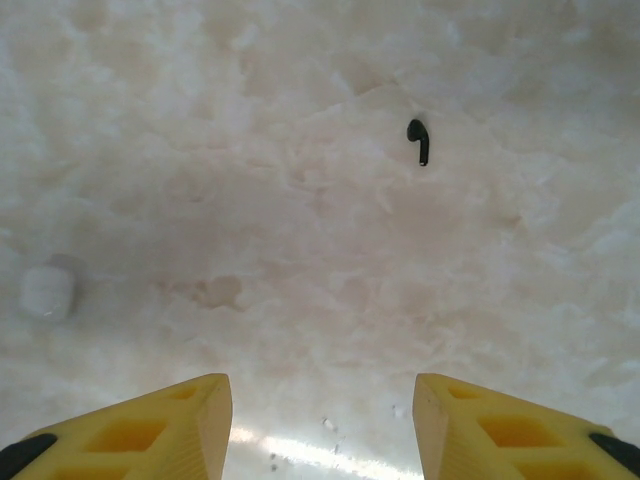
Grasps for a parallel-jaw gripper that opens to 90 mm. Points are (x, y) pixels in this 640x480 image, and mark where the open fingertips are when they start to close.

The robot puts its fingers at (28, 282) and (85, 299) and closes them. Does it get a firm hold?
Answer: Yes

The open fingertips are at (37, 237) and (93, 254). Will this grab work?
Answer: No

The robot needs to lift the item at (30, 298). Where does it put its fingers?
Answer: [[44, 333], [67, 247]]

